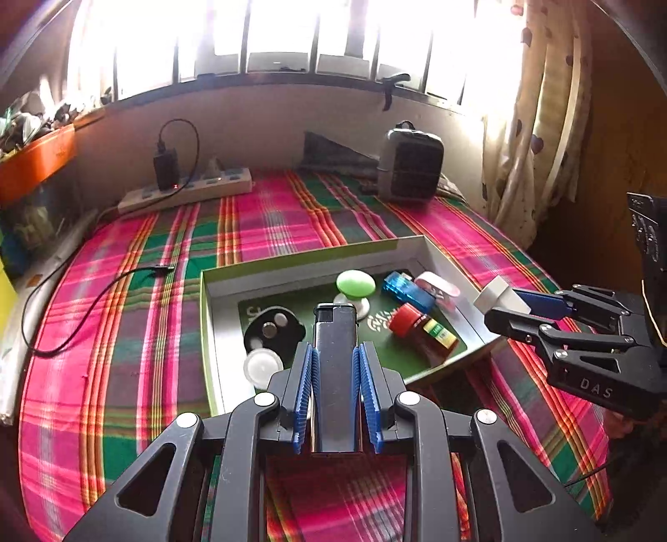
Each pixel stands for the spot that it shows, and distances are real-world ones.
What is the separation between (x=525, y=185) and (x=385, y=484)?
0.701m

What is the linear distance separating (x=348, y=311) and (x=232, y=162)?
471 millimetres

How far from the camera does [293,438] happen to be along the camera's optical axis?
0.066 meters

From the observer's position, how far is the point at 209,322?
0.193 m

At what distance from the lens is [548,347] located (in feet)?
0.340

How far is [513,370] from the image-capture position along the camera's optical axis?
0.644 feet

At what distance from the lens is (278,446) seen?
0.063 metres

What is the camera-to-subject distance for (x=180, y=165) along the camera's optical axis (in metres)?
0.414

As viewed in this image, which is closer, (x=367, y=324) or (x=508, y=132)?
(x=367, y=324)

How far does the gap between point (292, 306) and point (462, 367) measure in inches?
6.31

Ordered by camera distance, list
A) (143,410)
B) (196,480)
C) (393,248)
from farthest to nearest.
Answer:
(393,248)
(143,410)
(196,480)

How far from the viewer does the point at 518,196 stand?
0.500 m

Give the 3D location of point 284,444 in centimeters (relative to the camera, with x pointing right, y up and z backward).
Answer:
(-1.4, -4.7, -6.4)

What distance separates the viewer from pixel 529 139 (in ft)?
1.335

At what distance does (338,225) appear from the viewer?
350 mm

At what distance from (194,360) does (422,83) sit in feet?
2.309

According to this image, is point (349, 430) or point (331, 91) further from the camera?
point (331, 91)

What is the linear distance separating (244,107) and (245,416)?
1.724 feet

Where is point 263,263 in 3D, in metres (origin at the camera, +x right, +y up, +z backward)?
(-0.063, 0.018, -0.227)

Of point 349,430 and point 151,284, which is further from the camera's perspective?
point 151,284

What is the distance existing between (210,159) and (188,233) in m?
0.189

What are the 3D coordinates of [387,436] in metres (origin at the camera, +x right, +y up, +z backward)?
(0.016, -0.045, -0.064)

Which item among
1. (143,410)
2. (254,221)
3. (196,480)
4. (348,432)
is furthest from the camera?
(254,221)
